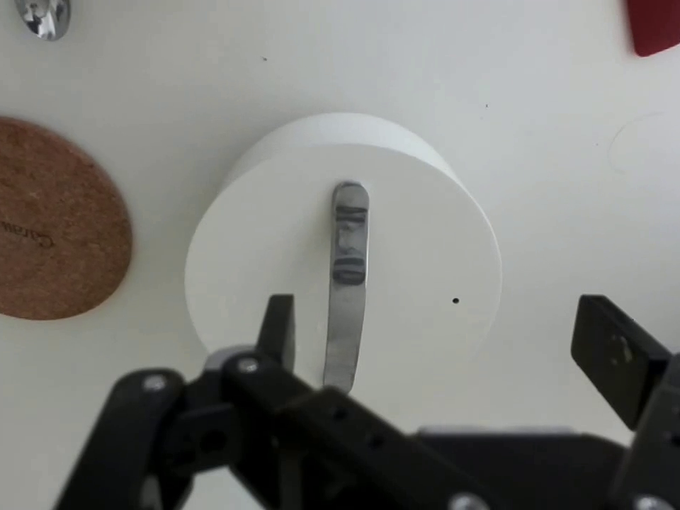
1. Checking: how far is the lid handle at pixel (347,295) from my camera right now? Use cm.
30.1 centimeters.
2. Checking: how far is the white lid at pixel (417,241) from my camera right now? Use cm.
32.0 centimeters.
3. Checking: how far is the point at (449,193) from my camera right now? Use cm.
30.5 centimeters.
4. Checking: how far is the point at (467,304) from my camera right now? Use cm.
34.4 centimeters.
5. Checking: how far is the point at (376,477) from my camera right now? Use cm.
7.6 centimeters.
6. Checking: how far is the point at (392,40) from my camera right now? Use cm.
38.4 centimeters.
